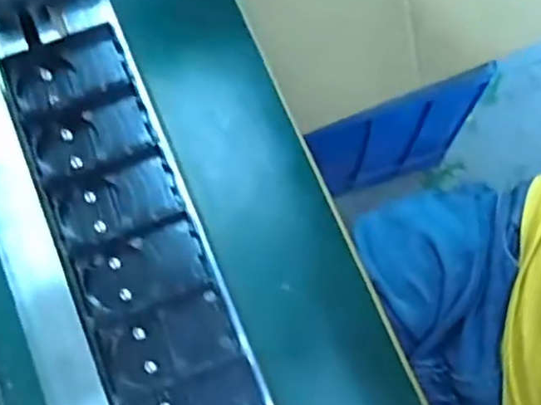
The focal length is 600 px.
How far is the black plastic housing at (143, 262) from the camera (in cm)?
34.1
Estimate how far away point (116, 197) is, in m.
0.339
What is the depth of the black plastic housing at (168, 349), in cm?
33.0
